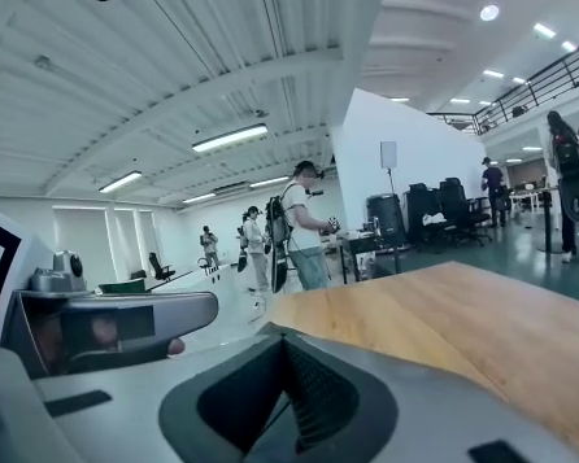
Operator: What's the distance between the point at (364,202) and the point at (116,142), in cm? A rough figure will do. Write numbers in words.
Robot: four hundred eleven centimetres
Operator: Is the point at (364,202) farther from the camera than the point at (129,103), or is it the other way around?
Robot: the point at (364,202)
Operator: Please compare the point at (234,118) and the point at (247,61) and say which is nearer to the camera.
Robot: the point at (247,61)
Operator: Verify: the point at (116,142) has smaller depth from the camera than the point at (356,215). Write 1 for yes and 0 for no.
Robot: 1
